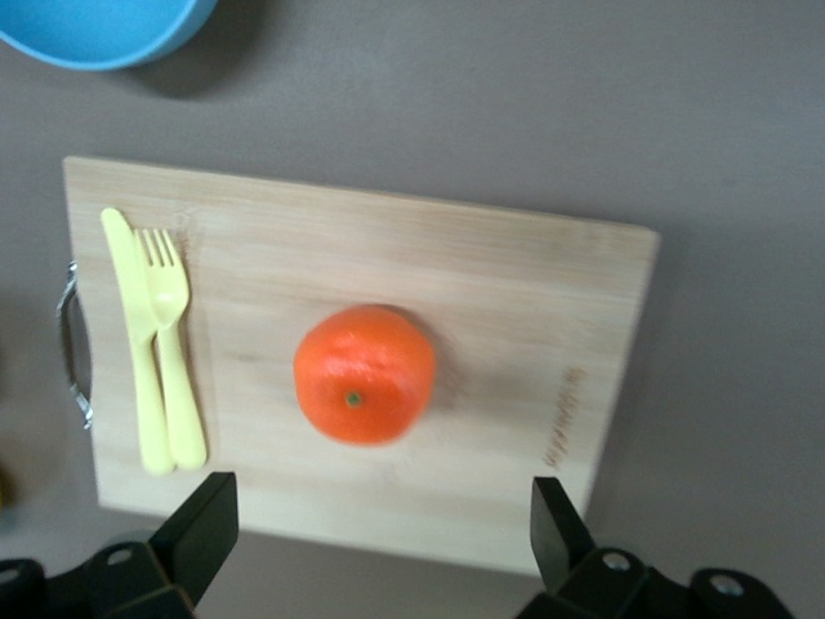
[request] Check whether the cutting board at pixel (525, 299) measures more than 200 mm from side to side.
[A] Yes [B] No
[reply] A
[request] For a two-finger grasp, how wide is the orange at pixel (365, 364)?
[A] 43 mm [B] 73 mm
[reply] B
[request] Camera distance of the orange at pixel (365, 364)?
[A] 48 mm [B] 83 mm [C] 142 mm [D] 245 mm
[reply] D
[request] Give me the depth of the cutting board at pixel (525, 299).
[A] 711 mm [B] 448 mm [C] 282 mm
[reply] C
